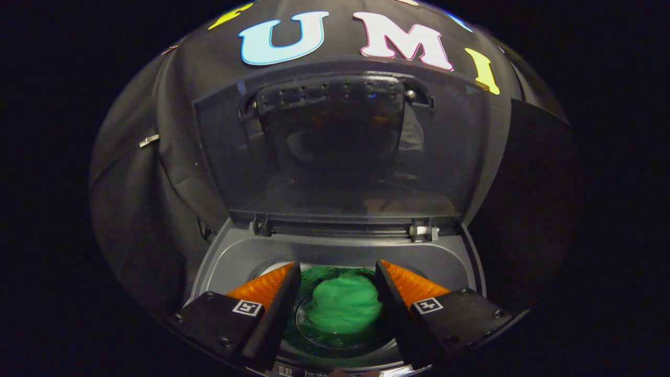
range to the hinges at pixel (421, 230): 0.195 m.
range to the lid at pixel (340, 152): 0.167 m.
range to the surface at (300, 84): 0.124 m.
